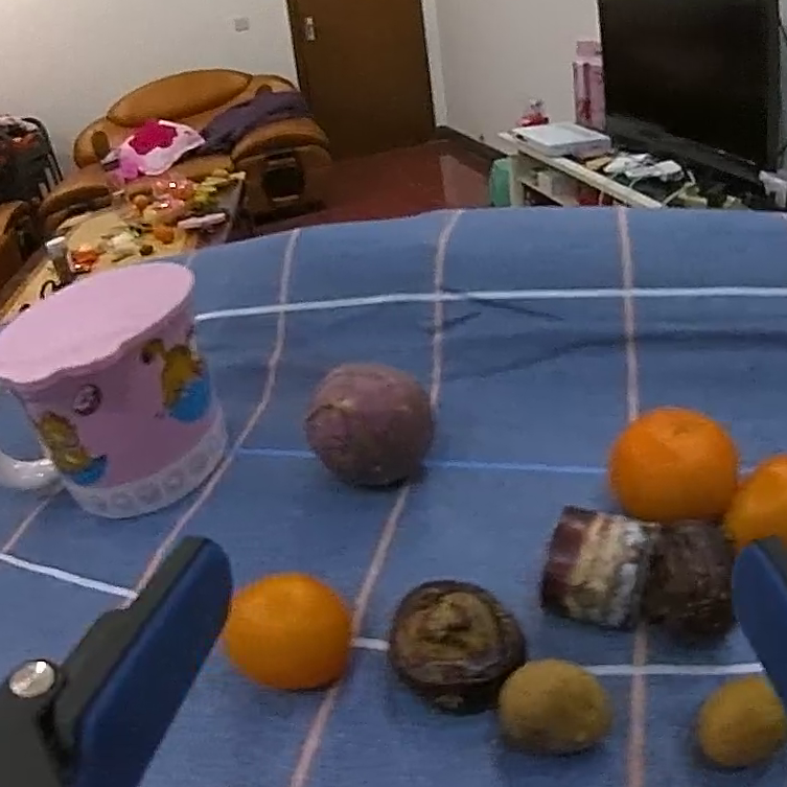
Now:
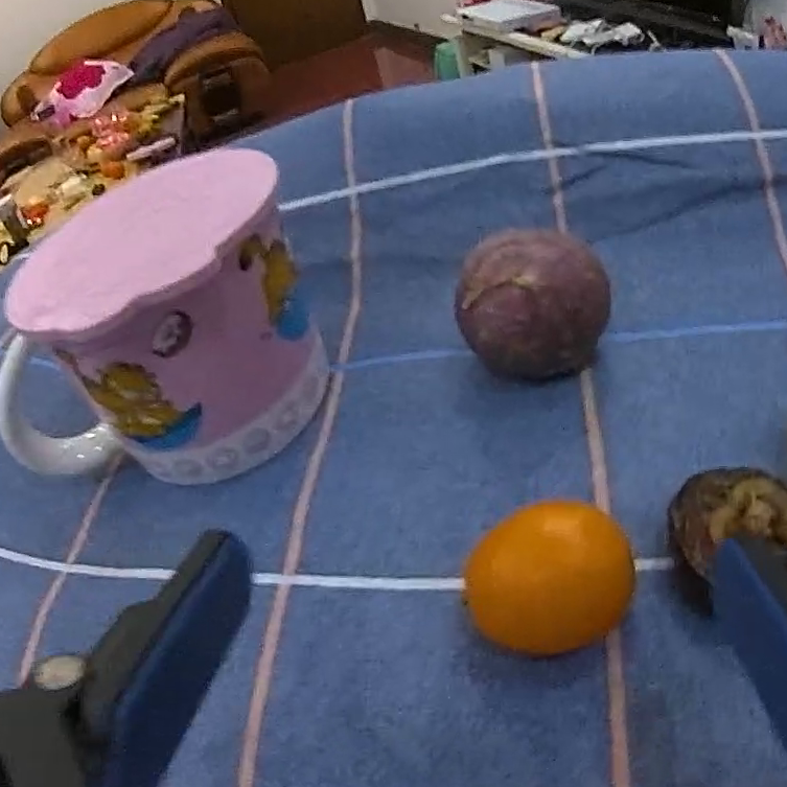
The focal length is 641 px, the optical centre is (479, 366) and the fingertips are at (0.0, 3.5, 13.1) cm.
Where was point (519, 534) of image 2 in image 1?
[266, 591]
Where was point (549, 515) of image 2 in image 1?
[291, 584]
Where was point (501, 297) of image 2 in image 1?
[326, 415]
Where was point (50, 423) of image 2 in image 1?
[11, 447]
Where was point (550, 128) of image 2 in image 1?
[442, 274]
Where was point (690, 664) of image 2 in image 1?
[377, 728]
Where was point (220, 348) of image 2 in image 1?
[122, 417]
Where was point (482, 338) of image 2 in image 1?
[315, 445]
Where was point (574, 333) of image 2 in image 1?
[383, 453]
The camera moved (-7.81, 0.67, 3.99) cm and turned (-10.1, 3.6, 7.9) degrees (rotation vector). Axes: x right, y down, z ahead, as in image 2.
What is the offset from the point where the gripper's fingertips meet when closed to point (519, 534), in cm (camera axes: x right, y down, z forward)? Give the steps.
In image 1: (266, 591)
Lens distortion: too large to triangulate
Estimated depth ≈ 14.2 cm
Right of the camera = (x − centre x) × depth / focal length = (519 − 479) × 14.2 / 641 = 0.9 cm
Down from the camera = (y − centre y) × depth / focal length = (534 − 366) × 14.2 / 641 = 3.7 cm
From the fingertips = (right, down, depth) − fingertips = (0.9, 3.7, 14.2) − (0.0, 3.5, 13.1) = (0.9, 0.2, 1.1) cm
Between the fingers? maybe
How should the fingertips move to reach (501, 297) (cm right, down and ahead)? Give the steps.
In image 1: (326, 415)
Lens distortion: small
With the camera's turn undone = (326, 415) rotated by (10.1, -3.6, -7.9) degrees = (283, 326)
Parallax in x = 283 − 501 = -218 px
Pixels from centre = 283 − 479 = -196 px
Depth = (focal length × move right − pixels from centre × move ahead) / parallax = (641 × (-7.81) − (-196) × 3.99) / (-218) = (-5006.21 − (-782.04)) / (-218) = -4224.17 / (-218) = 19.4 cm
Right of the camera = (x − centre x) × depth / focal length = (501 − 479) × 19.4 / 641 = 0.7 cm
Down from the camera = (y − centre y) × depth / focal length = (297 − 366) × 19.4 / 641 = -2.1 cm
From the fingertips = (right, down, depth) − fingertips = (0.7, -2.1, 19.4) − (0.0, 3.5, 13.1) = (0.7, -5.6, 6.3) cm
Between the fingers? no
